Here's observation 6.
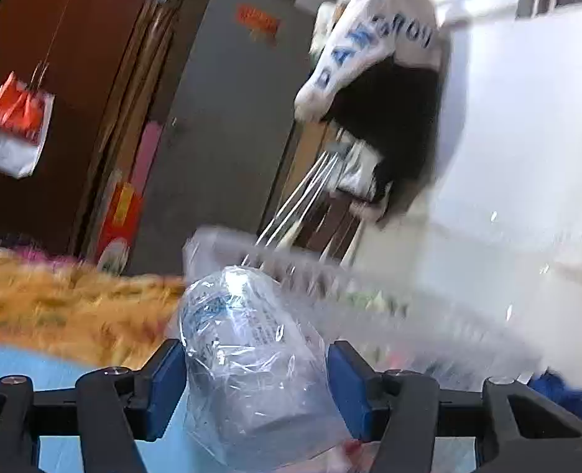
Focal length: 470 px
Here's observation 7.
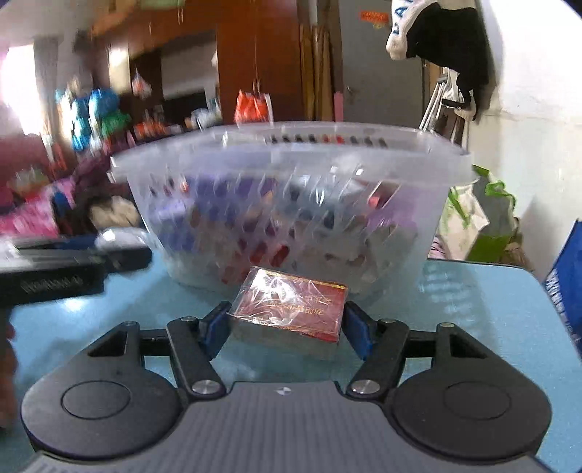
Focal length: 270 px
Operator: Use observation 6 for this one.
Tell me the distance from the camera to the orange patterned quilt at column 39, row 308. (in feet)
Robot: 3.1ft
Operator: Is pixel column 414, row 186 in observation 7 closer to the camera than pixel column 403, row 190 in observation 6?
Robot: Yes
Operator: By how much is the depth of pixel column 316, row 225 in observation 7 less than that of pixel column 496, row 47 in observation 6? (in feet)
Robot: 3.5ft
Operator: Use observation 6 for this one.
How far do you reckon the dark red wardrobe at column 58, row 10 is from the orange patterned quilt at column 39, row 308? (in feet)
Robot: 5.8ft
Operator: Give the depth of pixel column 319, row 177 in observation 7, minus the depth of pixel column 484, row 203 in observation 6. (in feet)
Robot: -3.4ft
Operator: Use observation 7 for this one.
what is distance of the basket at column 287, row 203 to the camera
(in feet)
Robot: 0.5ft
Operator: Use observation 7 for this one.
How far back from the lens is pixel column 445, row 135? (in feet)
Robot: 4.3ft
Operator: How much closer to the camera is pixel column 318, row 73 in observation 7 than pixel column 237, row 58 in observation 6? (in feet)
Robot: 1.5ft
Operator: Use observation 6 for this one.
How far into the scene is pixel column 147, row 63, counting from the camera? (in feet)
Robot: 8.1ft
